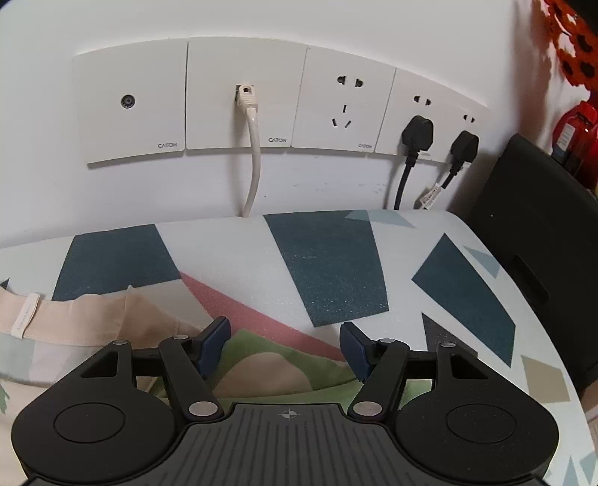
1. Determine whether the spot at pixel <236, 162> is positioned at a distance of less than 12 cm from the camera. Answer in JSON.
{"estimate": false}
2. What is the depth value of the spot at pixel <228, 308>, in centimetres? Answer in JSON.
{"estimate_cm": 18.3}
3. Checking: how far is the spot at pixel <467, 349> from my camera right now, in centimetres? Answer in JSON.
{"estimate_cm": 18.2}
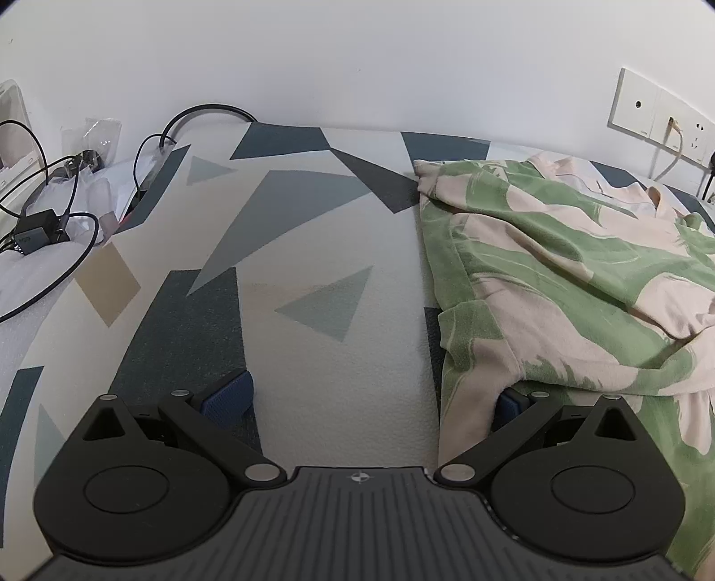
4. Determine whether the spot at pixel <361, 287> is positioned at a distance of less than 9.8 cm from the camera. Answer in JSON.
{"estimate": false}
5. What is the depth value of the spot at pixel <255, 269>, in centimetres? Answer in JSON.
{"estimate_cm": 21.2}
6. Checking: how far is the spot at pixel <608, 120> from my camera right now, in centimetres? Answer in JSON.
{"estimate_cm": 30.8}
